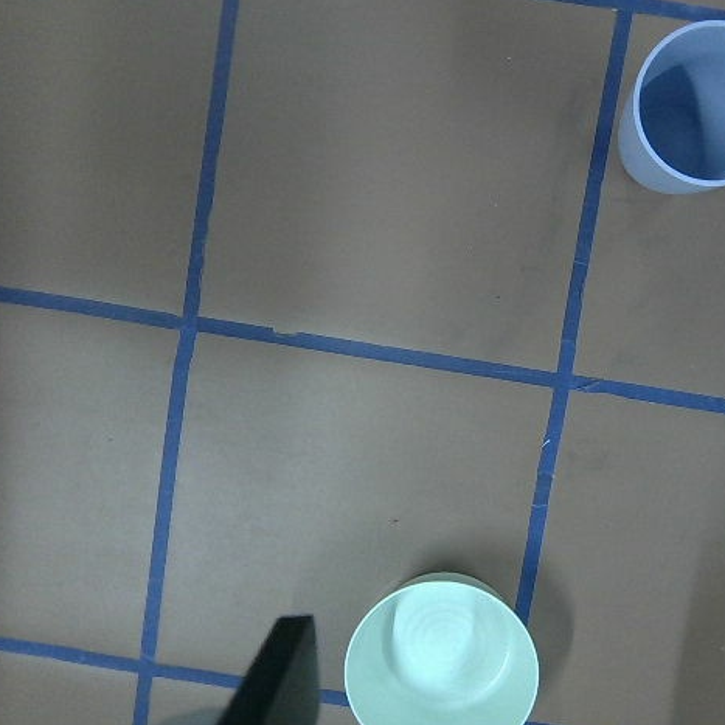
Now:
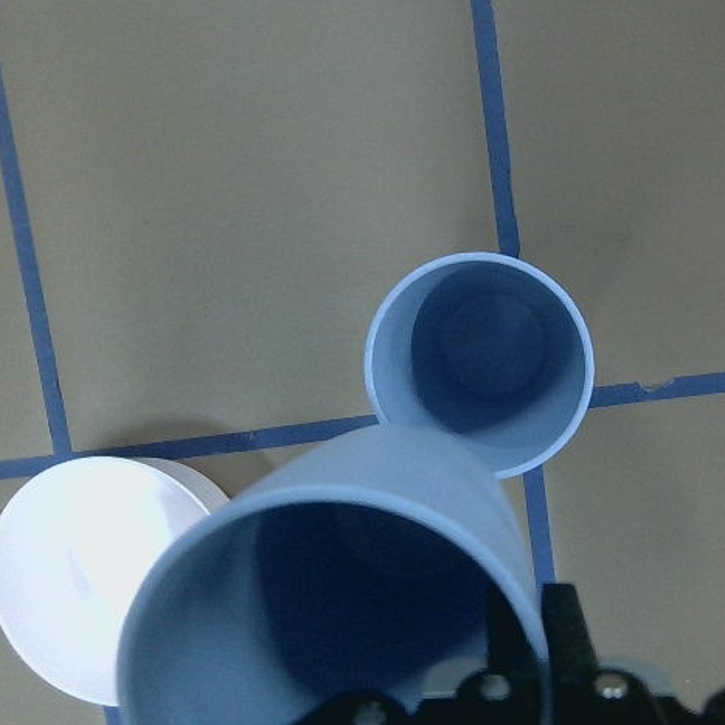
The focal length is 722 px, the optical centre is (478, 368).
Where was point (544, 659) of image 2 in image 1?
on the gripper
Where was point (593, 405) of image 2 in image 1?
[236, 335]
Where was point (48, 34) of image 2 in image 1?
out of view
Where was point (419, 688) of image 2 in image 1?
out of view
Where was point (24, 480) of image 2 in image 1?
out of view
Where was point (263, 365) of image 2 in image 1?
[0, 235]
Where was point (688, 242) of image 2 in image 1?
[331, 237]
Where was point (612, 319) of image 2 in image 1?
[264, 275]
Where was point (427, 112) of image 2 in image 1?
[169, 86]
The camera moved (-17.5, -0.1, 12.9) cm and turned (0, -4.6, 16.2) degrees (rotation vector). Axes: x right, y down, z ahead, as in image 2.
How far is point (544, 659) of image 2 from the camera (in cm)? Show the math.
Match in image 1: it moves with the camera, so can't triangulate
Depth: about 12.6 cm
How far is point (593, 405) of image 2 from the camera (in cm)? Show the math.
Match in image 1: (236, 335)
Lens distortion: small
Corrected for the turn = (236, 335) rotated by (0, 4.6, -16.2) degrees = (299, 395)
Parallax in x = 299 - 593 = -294 px
Pixels from centre = 299 - 478 = -179 px
Depth = (focal length * move right - pixels from centre * move ahead) / parallax = (722 * (-17.5) - (-179) * 12.9) / (-294) = (-12635 - (-2309.1)) / (-294) = -10325.9 / (-294) = 35.1 cm
